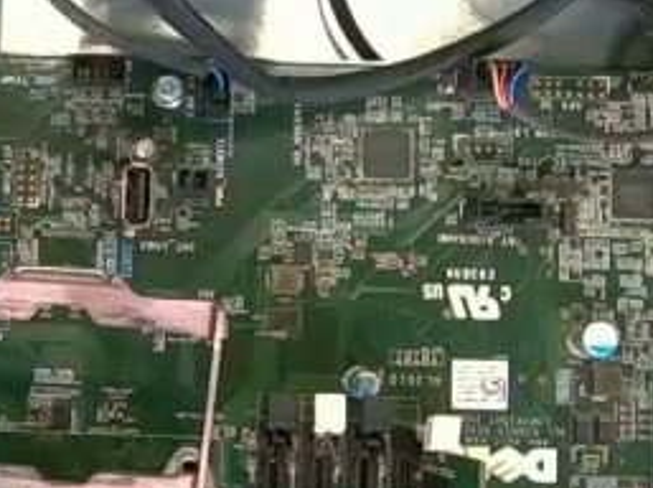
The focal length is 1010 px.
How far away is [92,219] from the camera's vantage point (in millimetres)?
231

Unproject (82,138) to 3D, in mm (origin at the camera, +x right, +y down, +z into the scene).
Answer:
(-57, -25, 233)

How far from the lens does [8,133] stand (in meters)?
0.23

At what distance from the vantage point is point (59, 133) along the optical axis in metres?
0.23

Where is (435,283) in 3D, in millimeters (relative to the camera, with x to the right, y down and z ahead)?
(24, 9, 243)

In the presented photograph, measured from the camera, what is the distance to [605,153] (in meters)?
0.25

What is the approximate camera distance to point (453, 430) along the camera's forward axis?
22.0cm

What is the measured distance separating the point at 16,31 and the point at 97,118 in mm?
36

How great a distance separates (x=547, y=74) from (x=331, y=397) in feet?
0.31

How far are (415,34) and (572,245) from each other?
0.211 ft

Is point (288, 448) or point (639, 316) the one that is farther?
point (639, 316)

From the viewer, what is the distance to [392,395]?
0.24 m

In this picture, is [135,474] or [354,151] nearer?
[135,474]

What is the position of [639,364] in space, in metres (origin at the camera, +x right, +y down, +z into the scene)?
(0.071, 0.028, 0.249)

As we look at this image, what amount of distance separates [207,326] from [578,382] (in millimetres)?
86

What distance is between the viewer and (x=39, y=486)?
21.7 cm

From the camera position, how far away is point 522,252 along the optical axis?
0.25 meters

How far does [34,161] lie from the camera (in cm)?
23.0

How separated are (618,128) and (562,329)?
4.9cm

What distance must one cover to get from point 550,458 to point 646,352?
0.03m
